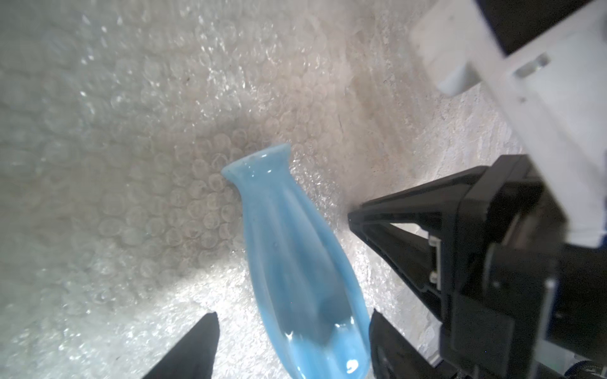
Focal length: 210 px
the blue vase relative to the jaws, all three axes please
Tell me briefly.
0.9cm right, 2.9cm down and 0.1cm forward to get there.
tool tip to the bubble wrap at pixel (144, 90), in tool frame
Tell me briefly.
Approximately 7.3cm left, 8.4cm up and 4.9cm forward.
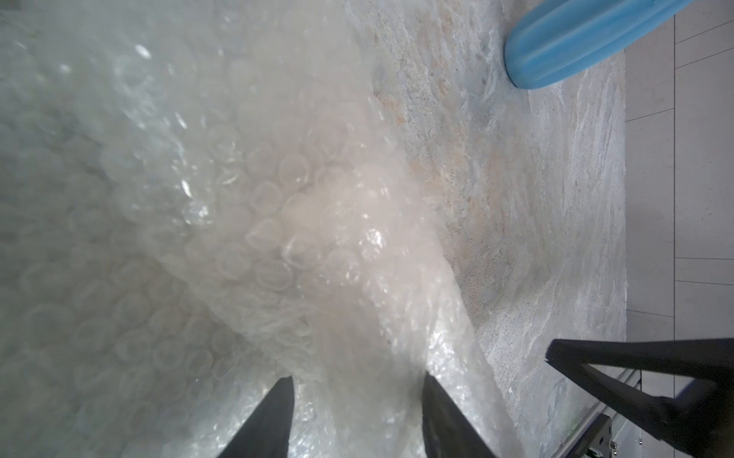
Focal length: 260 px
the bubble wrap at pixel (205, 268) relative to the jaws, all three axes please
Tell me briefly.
5.9cm left, 3.3cm up and 1.9cm forward to get there.
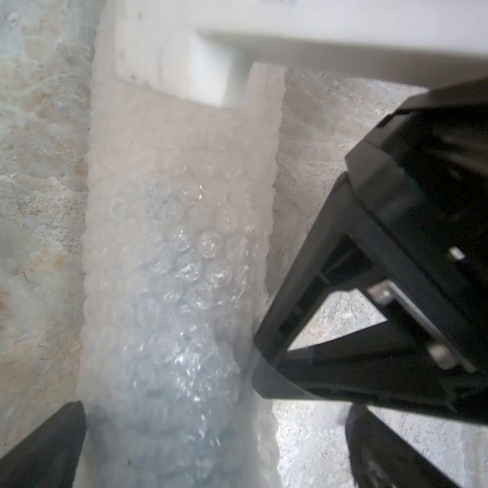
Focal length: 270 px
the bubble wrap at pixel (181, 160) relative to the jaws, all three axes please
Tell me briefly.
1.4cm left, 7.0cm up and 4.0cm forward to get there.
